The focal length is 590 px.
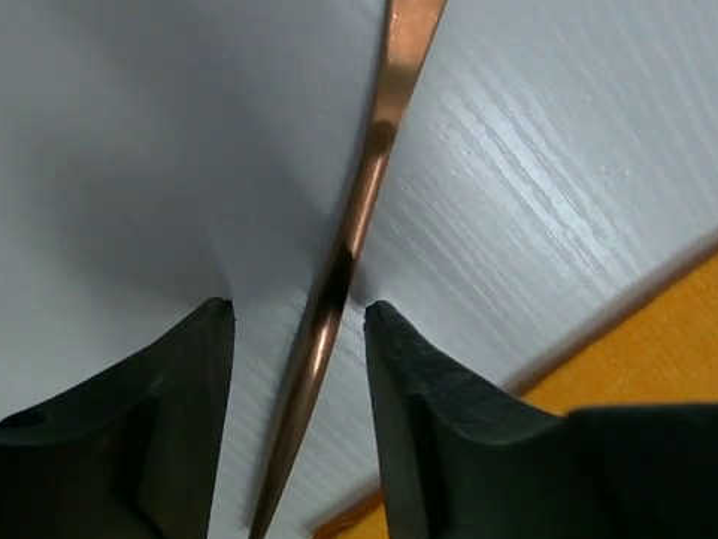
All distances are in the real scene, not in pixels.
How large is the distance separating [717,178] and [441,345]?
83 mm

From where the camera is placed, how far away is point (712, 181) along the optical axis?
15.3cm

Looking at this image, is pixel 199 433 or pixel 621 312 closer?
pixel 199 433

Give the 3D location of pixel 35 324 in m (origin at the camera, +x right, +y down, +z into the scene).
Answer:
(-0.085, 0.015, 0.149)

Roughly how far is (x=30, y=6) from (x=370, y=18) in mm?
72

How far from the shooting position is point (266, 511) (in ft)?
0.60

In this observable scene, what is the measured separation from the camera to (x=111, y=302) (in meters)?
0.15

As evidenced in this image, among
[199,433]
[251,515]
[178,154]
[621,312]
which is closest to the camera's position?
[199,433]

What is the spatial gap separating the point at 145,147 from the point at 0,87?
0.03m

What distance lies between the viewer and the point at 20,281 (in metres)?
0.14

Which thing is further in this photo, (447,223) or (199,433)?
(447,223)

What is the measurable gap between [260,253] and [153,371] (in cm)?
5.8

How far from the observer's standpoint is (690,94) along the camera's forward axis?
14.2cm

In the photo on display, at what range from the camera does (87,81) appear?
0.12 m

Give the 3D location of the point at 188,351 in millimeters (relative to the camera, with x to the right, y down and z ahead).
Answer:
(-31, 15, 104)

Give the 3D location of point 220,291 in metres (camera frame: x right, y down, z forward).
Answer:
(-0.036, 0.006, 0.151)

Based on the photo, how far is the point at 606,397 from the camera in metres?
0.18

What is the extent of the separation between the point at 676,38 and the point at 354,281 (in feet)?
0.31

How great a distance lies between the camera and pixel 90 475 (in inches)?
2.35

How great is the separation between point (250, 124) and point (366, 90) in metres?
0.03

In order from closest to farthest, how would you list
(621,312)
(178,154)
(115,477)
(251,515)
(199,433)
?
(115,477) → (199,433) → (178,154) → (621,312) → (251,515)

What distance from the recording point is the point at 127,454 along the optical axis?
0.234ft

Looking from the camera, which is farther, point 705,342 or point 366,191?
point 705,342
